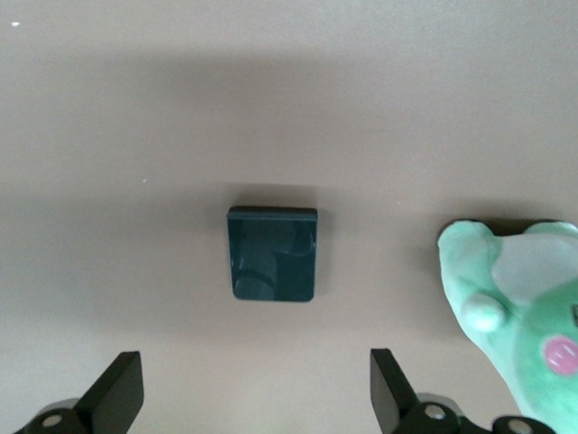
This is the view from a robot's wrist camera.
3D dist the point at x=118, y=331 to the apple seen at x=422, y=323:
not in the image
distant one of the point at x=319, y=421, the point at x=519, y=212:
the point at x=319, y=421
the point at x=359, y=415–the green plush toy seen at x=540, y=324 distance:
27 centimetres
